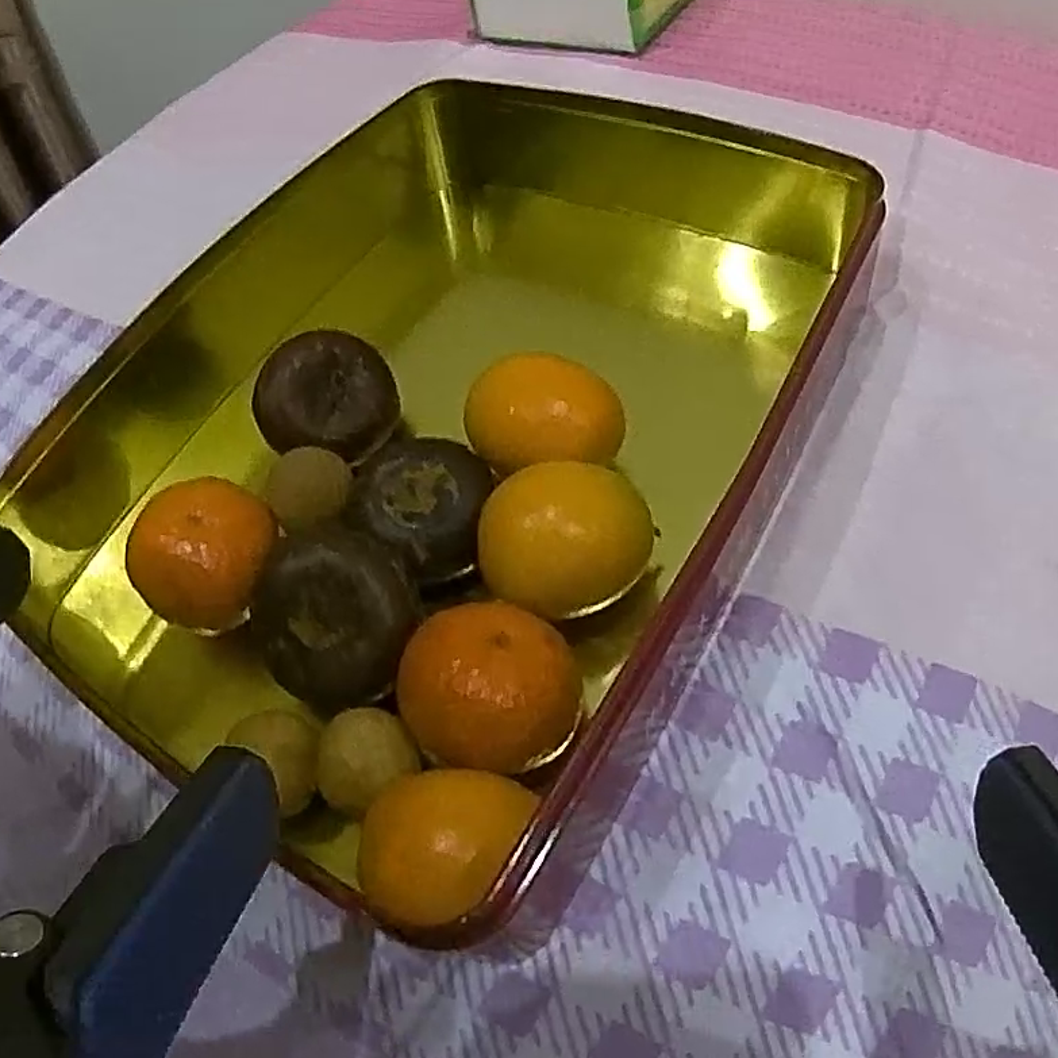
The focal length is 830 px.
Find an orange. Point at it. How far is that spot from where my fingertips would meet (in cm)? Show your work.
Where the fingertips would meet: at (630, 740), depth ≈ 12.9 cm
Orange: at (484, 672), depth ≈ 16.1 cm
Ahead = object depth - fingertip depth = 16.1 - 12.9 = 3.2 cm
Right of the fingertips ≈ -2.9 cm
Down from the fingertips ≈ -0.5 cm
Total distance = √(ahead² + right² + down²) = √(3.2² + (-2.9)² + (-0.5)²) = 4.3 cm
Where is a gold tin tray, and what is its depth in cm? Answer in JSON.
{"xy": [687, 257], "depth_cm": 27.4}
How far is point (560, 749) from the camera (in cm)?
16.6
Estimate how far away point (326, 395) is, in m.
0.21
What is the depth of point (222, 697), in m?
0.19
